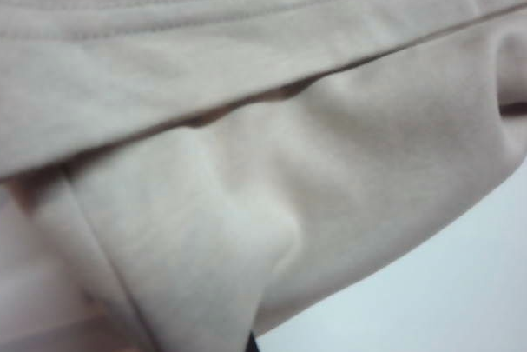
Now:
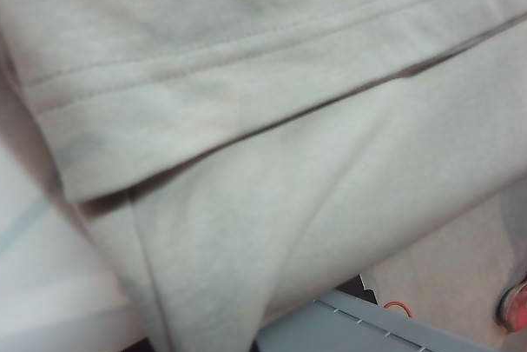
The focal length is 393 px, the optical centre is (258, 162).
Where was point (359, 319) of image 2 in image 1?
out of view
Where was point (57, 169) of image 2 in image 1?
out of view
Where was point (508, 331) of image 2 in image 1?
out of view
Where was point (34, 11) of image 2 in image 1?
out of view
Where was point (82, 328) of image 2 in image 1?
out of view
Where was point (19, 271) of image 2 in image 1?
out of view
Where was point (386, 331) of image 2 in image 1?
out of view
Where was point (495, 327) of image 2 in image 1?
out of view
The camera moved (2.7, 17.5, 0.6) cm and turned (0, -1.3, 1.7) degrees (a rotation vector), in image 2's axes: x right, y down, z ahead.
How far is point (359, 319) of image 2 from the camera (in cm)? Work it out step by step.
Match in image 1: out of view, so can't triangulate
Depth ≈ 59.0 cm
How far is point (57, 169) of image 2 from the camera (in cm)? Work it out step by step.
Match in image 1: out of view, so can't triangulate
Depth ≈ 10.5 cm
